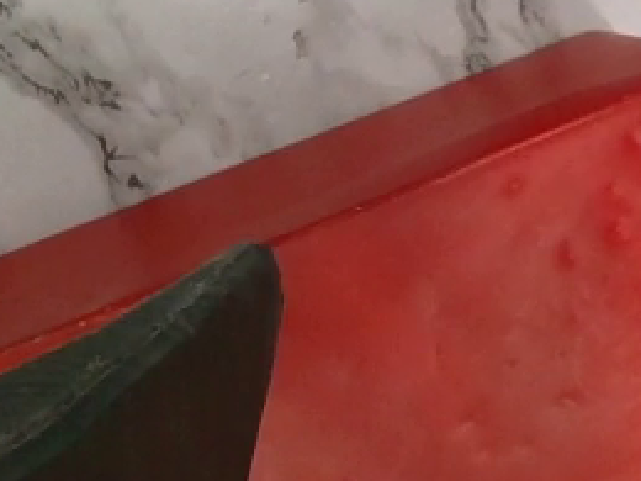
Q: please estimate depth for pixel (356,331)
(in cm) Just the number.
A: 20.1
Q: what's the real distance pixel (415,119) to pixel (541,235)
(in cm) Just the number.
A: 5.0
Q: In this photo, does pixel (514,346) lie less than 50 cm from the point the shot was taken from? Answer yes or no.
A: Yes
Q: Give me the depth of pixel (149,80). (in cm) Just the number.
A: 24.8
